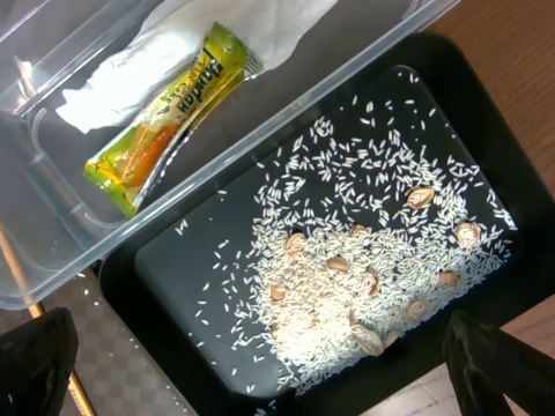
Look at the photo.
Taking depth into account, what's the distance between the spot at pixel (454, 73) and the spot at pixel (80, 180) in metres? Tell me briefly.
Around 0.264 m.
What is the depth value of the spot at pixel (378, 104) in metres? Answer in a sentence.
I'd estimate 0.266 m.
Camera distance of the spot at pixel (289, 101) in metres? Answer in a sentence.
The depth is 0.263 m.
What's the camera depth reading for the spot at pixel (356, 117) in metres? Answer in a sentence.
The spot at pixel (356, 117) sits about 0.267 m away.
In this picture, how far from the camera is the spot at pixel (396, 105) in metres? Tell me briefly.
Roughly 0.267 m from the viewpoint.
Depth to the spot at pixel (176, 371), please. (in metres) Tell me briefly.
Roughly 0.256 m.
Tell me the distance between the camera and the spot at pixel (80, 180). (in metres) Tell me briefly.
0.266 m or so.
